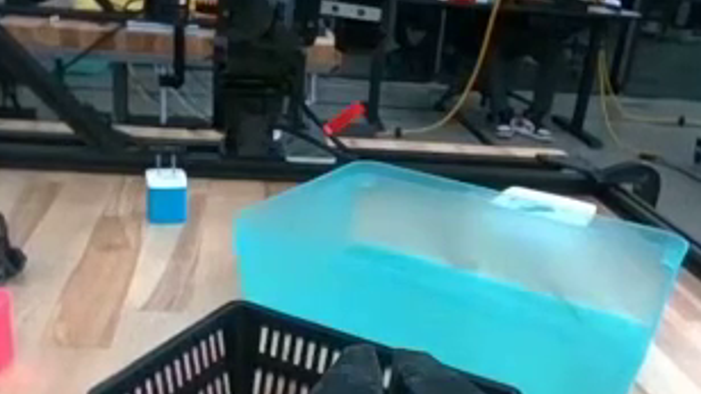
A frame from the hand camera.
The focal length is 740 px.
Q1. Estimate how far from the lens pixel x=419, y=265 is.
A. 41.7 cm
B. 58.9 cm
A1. B

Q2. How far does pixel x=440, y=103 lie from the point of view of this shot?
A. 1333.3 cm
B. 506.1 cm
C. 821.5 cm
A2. B

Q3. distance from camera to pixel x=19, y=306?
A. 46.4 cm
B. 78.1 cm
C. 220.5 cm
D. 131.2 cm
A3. A

